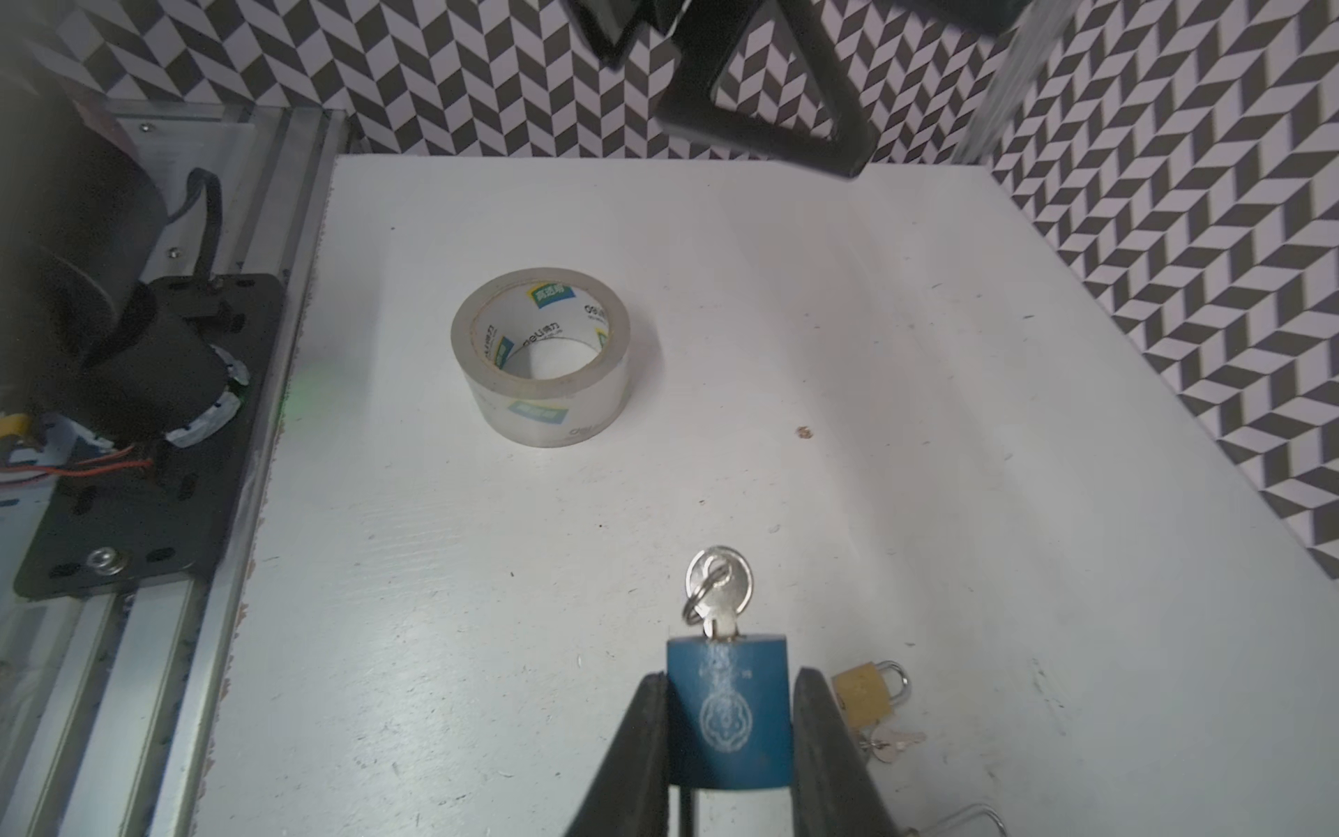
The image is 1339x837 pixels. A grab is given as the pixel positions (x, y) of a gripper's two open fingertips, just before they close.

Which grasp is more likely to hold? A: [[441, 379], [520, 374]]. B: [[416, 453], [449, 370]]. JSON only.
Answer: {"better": "A", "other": "finger_hits_object"}

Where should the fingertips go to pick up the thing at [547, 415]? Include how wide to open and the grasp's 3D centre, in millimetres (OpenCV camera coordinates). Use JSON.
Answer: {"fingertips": [[448, 382], [515, 371]], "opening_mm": 40, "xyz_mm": [-154, -40, 300]}

